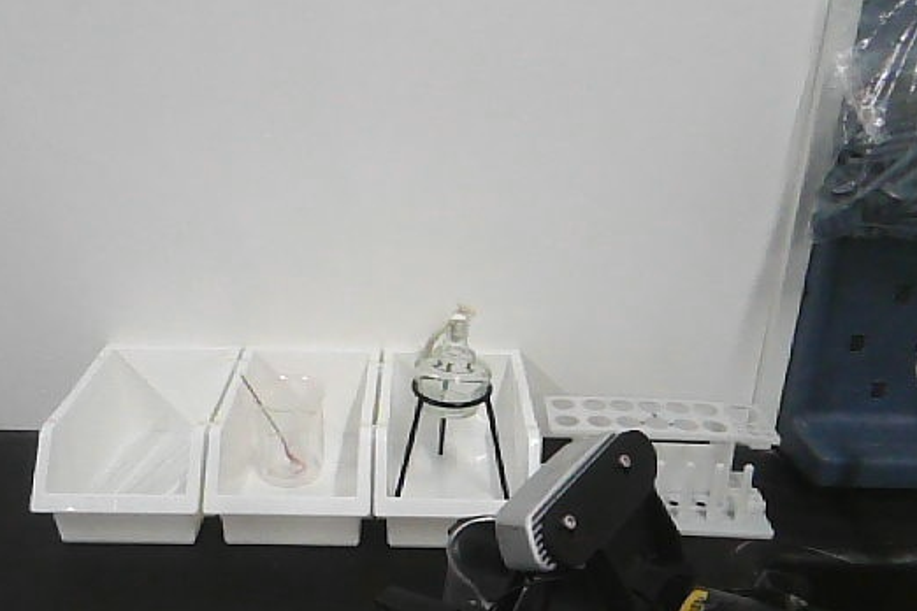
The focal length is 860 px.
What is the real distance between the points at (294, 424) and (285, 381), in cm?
5.0
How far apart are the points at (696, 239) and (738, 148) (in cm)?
10.0
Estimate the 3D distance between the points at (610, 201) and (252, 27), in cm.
39.9
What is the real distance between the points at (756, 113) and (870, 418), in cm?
36.3
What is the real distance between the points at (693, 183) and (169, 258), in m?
0.56
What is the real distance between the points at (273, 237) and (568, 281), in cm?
32.1
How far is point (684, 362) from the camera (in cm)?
96.9
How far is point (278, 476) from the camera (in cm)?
93.9
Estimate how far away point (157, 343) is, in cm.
97.4
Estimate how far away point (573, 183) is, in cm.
88.9
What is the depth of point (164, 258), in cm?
93.8
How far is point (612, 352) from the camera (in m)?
0.96
